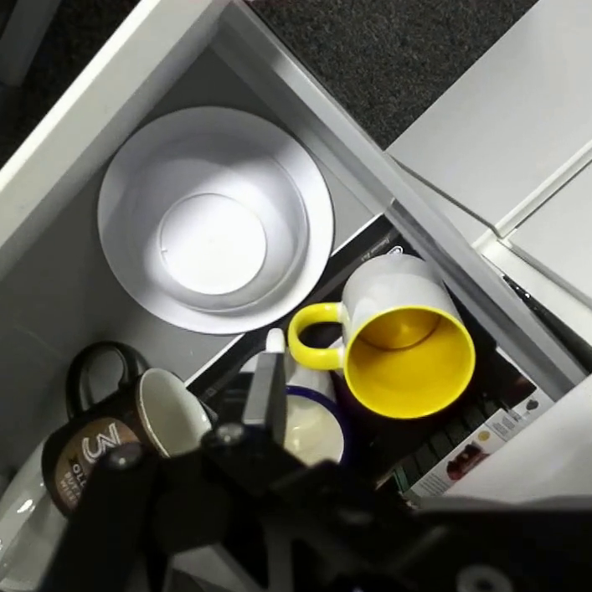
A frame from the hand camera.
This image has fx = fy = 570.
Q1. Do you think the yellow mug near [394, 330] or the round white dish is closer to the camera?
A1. the round white dish

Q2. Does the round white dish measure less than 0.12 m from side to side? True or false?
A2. false

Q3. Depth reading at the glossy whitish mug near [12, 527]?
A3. 0.402 m

